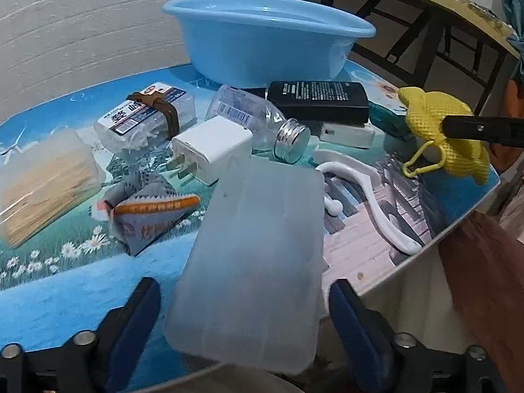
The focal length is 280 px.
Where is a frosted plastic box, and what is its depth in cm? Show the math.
Pixel: (255, 263)
Edges: (192, 250), (321, 276)
Apparent span = √((321 − 192)² + (276 − 250)²) = 132 px
Real span ≈ 5.8 cm
Depth = focal length × real span / apparent span = 280 × 5.8 / 132 = 12.3 cm
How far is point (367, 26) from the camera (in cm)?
25.9
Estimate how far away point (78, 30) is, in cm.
52.1
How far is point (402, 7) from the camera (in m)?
0.563
